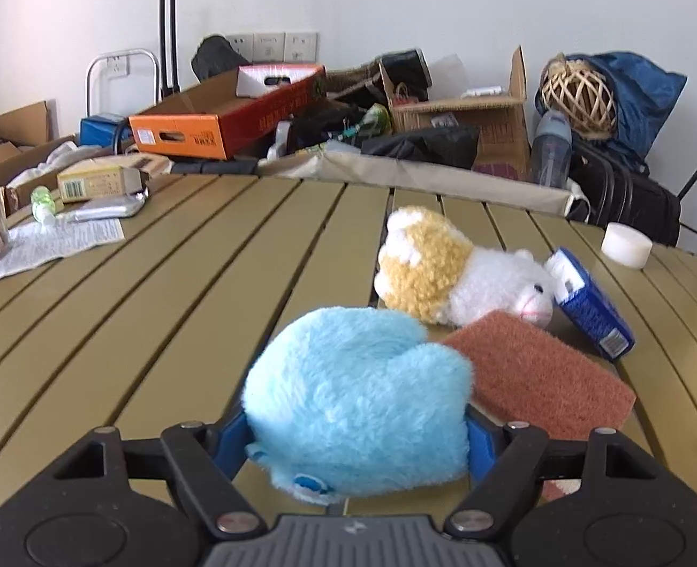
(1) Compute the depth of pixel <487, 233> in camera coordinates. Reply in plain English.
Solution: Depth: 0.411 metres.
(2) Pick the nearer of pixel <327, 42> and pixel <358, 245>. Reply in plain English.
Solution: pixel <358, 245>
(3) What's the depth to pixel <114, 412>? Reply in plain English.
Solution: Around 0.179 metres.
